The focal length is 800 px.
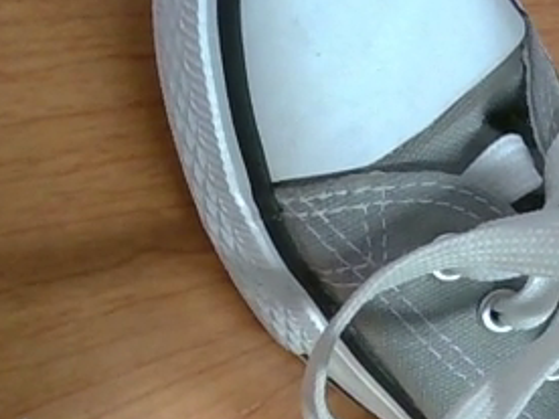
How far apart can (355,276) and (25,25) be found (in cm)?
7.8

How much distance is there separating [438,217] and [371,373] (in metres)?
0.035

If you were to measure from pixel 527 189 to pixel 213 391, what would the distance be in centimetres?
7.7

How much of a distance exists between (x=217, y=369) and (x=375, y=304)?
0.043 meters

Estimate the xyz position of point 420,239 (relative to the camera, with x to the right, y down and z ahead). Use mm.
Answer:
(25, 5, 142)

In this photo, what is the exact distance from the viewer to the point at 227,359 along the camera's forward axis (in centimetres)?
17.1

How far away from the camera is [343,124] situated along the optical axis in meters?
0.141

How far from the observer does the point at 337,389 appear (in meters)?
0.180

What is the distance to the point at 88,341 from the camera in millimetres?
159

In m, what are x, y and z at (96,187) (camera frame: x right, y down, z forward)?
(-0.035, -0.004, 0.163)

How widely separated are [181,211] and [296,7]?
2.02 inches

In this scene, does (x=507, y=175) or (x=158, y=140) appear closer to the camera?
(x=507, y=175)

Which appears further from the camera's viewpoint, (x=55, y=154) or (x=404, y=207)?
(x=55, y=154)

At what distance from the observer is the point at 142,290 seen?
165 mm

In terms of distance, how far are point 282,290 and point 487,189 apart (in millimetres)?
43

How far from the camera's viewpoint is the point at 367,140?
0.141m

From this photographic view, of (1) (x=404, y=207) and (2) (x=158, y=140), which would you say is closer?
(1) (x=404, y=207)

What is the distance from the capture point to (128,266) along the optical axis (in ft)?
0.539

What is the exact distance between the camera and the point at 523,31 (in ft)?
0.536

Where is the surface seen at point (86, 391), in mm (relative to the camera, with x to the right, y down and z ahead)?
(-38, 36, 158)

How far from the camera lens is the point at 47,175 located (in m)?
0.160
